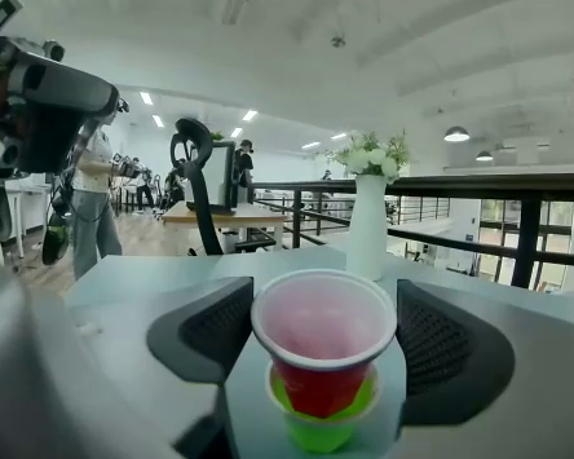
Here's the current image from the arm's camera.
<question>From where the camera sits, does the spot at [327, 185] lie nearer than the spot at [476, 220]? Write 1 for yes and 0 for no.</question>
<answer>1</answer>
<question>Check whether the distance from the camera to the spot at [299, 66] is below 1 m. Write 1 for yes and 0 for no.</question>
<answer>0</answer>
<question>If you stretched a string from the spot at [500, 115] straight to the spot at [299, 66], how long would it be?</question>
<answer>4.93 m</answer>
<question>Please tell me the depth of the spot at [429, 126] as seen from the camera.</question>
<answer>4.21 m</answer>
